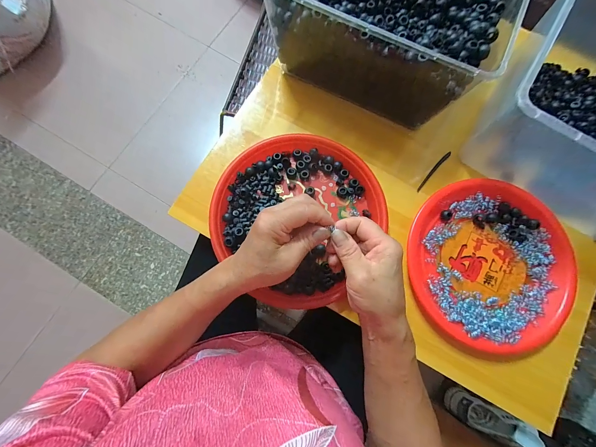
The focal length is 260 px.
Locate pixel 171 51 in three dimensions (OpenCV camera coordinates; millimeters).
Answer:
(-509, -691, 1034)

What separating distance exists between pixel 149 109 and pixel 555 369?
1329 mm

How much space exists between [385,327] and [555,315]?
0.284 meters

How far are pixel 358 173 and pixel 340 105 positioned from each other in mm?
134

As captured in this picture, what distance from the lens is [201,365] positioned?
0.237 m

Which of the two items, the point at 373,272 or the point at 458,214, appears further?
the point at 458,214

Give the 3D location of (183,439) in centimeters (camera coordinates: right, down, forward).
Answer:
(-8.2, 15.5, 18.5)

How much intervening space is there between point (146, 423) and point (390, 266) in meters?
0.223

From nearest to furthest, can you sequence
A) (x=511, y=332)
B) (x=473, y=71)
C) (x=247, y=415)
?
1. (x=247, y=415)
2. (x=473, y=71)
3. (x=511, y=332)

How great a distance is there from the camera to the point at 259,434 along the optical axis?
207 mm

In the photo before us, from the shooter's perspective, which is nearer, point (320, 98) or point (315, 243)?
point (315, 243)

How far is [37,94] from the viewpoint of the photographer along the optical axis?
1032 millimetres

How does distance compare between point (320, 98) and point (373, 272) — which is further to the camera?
point (320, 98)

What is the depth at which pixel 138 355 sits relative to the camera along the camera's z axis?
26.6 cm

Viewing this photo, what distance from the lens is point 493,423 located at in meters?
0.706

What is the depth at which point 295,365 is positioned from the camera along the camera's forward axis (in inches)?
11.30

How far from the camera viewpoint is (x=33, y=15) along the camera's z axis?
97.5 centimetres

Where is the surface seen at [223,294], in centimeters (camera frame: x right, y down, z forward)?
(-7.5, 7.2, 26.1)

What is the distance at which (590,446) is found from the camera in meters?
0.650

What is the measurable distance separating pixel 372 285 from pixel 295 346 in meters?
0.225

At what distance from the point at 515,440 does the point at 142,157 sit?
4.771 ft

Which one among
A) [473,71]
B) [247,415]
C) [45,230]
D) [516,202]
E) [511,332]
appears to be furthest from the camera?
[45,230]

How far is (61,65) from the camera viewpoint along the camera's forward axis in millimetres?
1090
